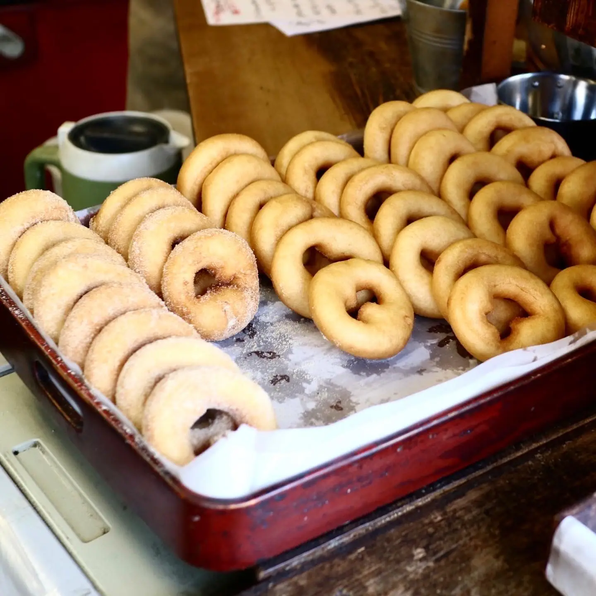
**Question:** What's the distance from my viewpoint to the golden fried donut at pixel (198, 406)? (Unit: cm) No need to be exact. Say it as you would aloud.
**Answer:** Seventy-four centimetres

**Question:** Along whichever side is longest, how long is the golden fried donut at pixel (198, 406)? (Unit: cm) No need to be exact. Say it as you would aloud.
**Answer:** Nine centimetres

